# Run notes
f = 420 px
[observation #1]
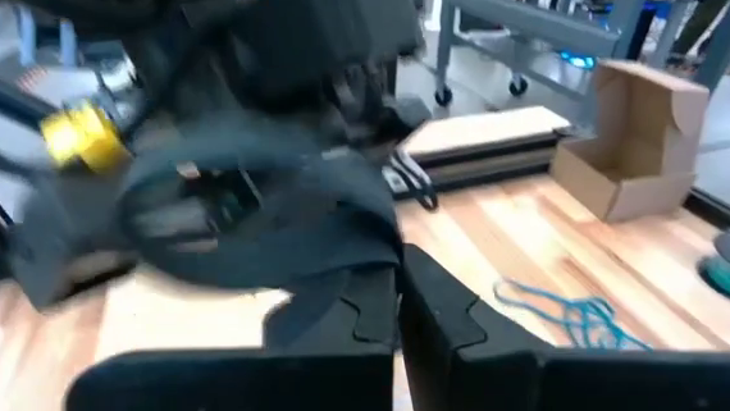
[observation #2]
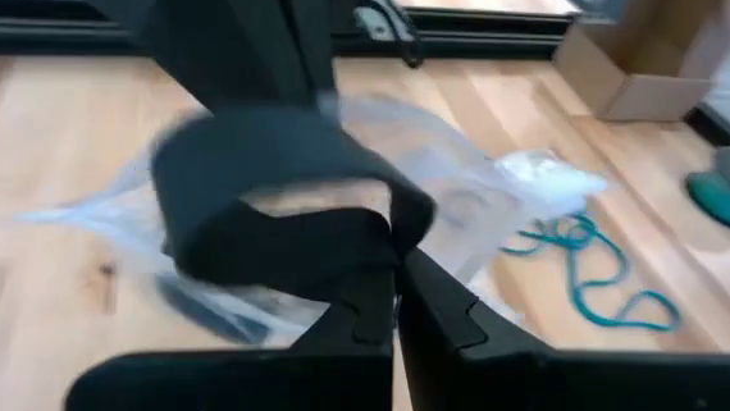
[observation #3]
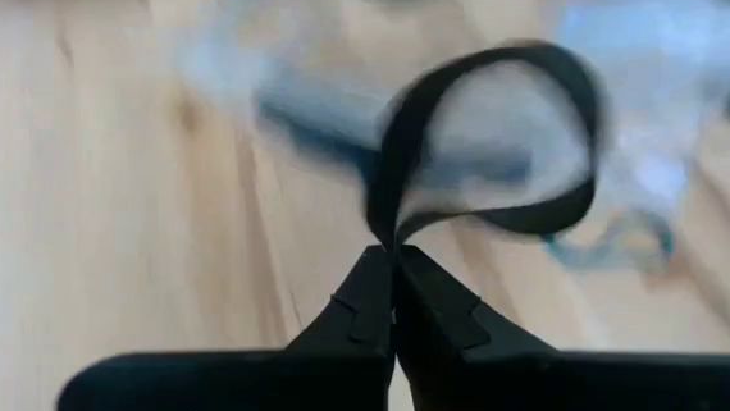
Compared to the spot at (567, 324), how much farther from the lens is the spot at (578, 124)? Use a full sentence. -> Behind the spot at (567, 324), at a greater camera distance, sits the spot at (578, 124), by 6.0 cm.
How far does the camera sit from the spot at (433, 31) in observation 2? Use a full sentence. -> The camera's distance to the spot at (433, 31) in observation 2 comes out to 44.0 cm.
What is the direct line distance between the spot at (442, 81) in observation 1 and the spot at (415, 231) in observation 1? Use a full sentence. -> Measured in 3D, the distance from the spot at (442, 81) in observation 1 to the spot at (415, 231) in observation 1 is 231.4 cm.
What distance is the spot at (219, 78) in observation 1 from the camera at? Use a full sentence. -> Looking through the camera, the spot at (219, 78) in observation 1 is about 15.1 cm away.
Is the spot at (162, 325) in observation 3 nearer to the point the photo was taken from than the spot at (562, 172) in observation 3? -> Yes.
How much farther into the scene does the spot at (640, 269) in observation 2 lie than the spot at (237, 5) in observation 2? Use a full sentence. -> The additional distance from the camera to the spot at (640, 269) in observation 2, beyond the spot at (237, 5) in observation 2, is 22.9 cm.
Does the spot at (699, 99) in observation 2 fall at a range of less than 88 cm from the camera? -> Yes.
